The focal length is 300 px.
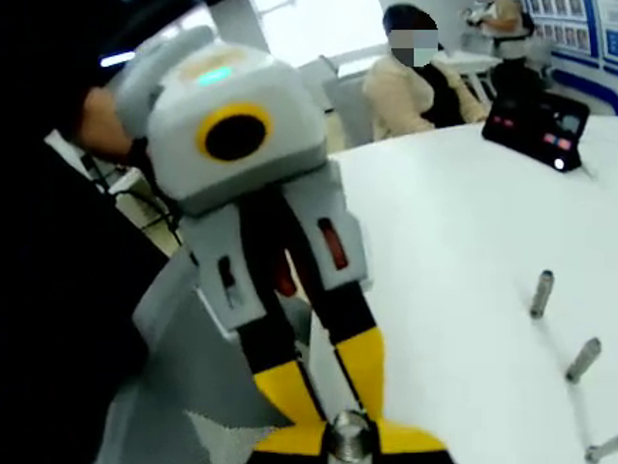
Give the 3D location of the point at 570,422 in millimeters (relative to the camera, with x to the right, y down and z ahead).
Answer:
(207, 144, 130)

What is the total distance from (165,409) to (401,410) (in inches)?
8.09

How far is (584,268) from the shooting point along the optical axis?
230 millimetres

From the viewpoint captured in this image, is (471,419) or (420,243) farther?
(420,243)

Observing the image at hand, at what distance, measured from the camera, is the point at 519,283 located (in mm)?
258

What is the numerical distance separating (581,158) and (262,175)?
611 mm

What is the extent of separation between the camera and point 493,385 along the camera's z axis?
0.192 m

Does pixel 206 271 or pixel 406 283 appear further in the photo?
pixel 406 283

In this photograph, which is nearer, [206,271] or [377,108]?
[206,271]

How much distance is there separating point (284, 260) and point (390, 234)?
0.272 meters

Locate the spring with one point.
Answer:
(347, 432)

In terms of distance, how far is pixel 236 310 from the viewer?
4.92 inches

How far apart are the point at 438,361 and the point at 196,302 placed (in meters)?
0.237

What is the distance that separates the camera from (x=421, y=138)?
0.637 meters

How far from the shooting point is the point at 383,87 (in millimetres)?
939

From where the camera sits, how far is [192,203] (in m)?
0.128

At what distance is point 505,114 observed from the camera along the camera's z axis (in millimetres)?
490

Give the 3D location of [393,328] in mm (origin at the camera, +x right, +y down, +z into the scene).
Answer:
(85, 97, 281)
